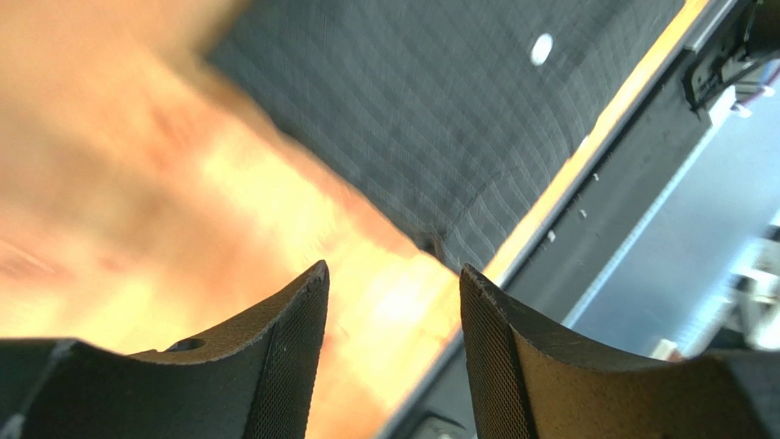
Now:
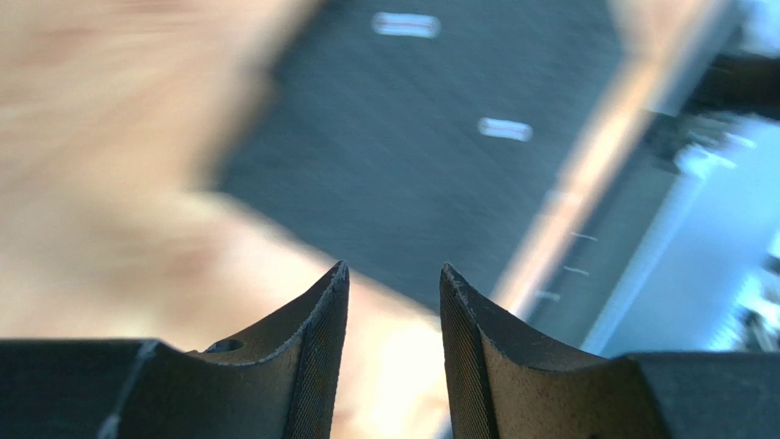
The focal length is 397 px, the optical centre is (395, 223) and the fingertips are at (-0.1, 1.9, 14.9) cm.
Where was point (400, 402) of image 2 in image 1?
[394, 333]
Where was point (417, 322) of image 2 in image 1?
[419, 261]
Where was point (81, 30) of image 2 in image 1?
out of view
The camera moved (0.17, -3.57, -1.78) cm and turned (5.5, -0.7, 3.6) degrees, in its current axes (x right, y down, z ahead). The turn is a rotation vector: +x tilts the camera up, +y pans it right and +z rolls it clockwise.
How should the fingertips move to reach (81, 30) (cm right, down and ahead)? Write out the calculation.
In image 1: out of view, so can't triangulate
Depth by eye ≈ 17.6 cm
Right of the camera ≈ -14.1 cm
Down from the camera ≈ -8.7 cm
Offset = (right, down, depth) − fingertips = (-14.1, -8.7, 17.6) − (-0.1, 1.9, 14.9) = (-14.0, -10.6, 2.7) cm
Between the fingers? no
